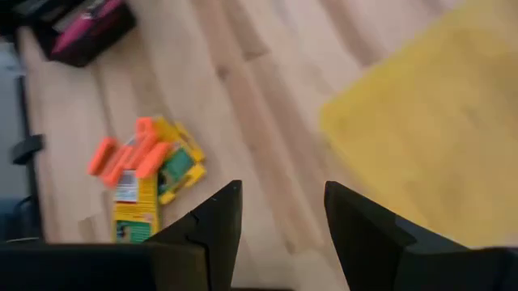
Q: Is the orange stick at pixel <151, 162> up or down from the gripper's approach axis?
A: down
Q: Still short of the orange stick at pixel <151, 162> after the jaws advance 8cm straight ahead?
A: yes
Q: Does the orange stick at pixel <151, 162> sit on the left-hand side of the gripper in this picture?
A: yes
